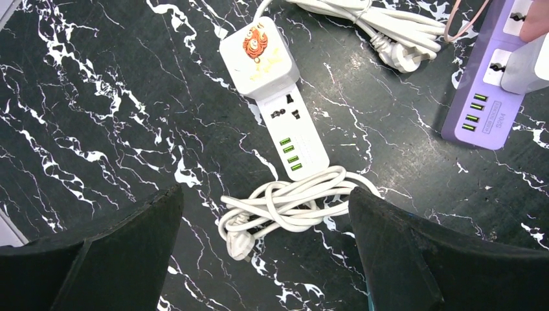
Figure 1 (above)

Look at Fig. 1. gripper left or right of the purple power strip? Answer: left
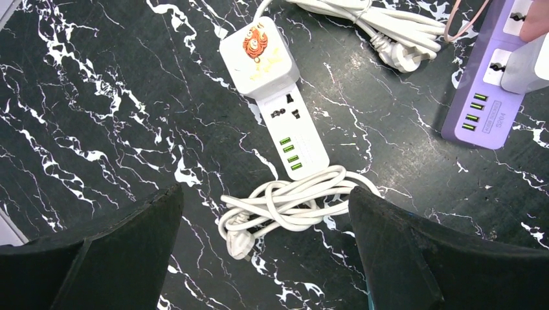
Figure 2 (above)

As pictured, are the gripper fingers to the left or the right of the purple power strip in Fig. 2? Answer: left
